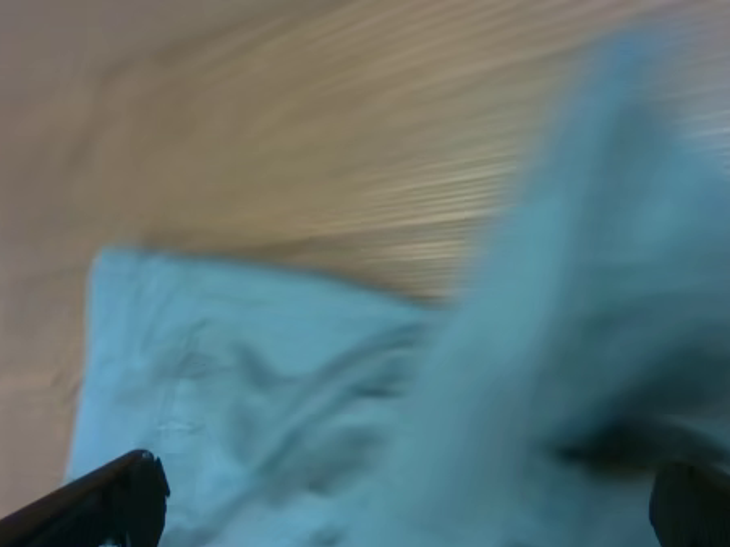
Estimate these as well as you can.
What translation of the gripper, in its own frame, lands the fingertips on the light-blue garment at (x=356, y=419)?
left 1.2 in, then down 5.1 in, then forward 7.0 in
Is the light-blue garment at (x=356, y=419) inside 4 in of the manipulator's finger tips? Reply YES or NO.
NO
